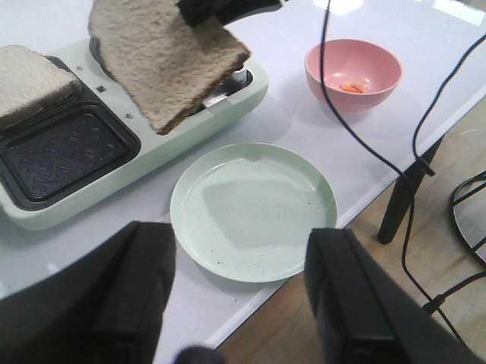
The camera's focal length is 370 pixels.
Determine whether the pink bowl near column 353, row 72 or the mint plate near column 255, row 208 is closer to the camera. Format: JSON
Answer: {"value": "mint plate"}
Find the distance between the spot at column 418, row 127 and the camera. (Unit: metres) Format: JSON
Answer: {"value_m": 0.529}
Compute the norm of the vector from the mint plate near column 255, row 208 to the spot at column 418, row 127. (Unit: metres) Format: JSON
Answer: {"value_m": 0.273}
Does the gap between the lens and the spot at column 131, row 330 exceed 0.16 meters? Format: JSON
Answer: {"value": false}
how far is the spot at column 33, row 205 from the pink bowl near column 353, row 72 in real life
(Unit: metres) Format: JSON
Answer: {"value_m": 0.468}
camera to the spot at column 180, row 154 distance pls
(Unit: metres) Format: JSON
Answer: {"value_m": 0.464}
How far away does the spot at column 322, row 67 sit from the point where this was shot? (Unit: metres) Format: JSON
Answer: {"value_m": 0.558}
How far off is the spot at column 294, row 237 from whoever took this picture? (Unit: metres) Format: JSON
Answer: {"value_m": 0.406}
